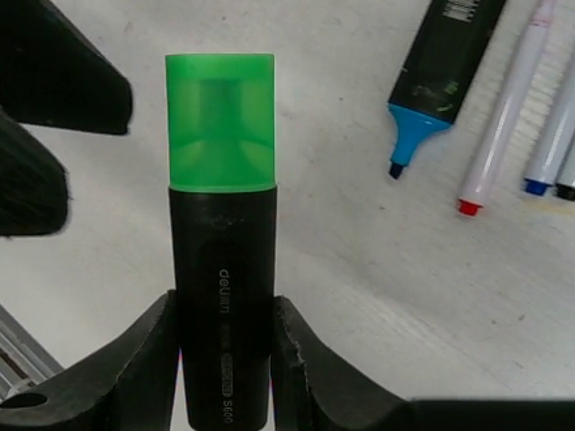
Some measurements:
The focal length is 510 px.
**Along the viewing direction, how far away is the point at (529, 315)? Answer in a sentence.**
The point at (529, 315) is at a depth of 208 millimeters.

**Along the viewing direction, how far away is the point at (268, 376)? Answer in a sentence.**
The point at (268, 376) is at a depth of 149 millimeters.

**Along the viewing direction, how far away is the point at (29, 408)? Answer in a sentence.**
The point at (29, 408) is at a depth of 65 millimeters.

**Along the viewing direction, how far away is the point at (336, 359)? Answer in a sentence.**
The point at (336, 359) is at a depth of 96 millimeters.

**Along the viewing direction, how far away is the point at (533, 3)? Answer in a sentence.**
The point at (533, 3) is at a depth of 201 millimeters.

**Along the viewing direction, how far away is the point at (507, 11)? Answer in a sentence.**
The point at (507, 11) is at a depth of 204 millimeters.

